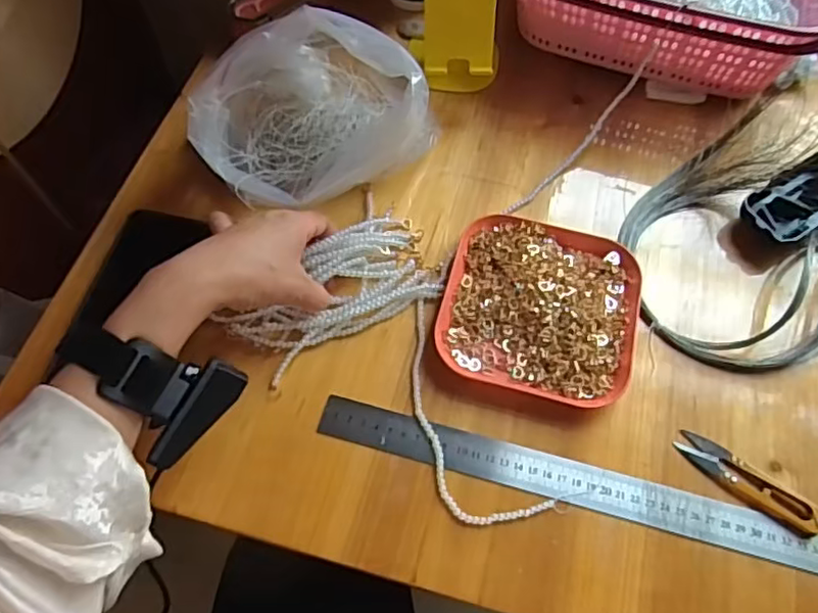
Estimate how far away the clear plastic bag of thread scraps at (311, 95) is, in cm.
49.8
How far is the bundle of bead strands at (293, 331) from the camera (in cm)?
48.0
